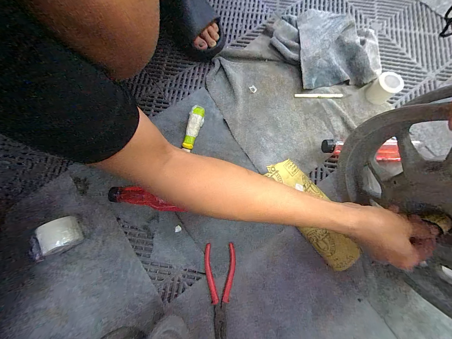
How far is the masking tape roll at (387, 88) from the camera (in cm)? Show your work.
Opposite edges: (366, 100), (400, 75)
Physical size ≈ 9.9 cm
Size in pixels = sqrt((400 - 366)^2 + (100 - 75)^2) = 42 px
Focal length ≈ 200 px
Distance from the camera = focal length * physical size / size in pixels = 200 * 9.9 / 42 = 47.1 cm
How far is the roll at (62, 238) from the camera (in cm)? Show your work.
Opposite edges: (37, 242), (81, 228)
Physical size ≈ 9.1 cm
Size in pixels = sqrt((81 - 37)^2 + (242 - 228)^2) = 46 px
Distance from the camera = focal length * physical size / size in pixels = 200 * 9.1 / 46 = 39.6 cm
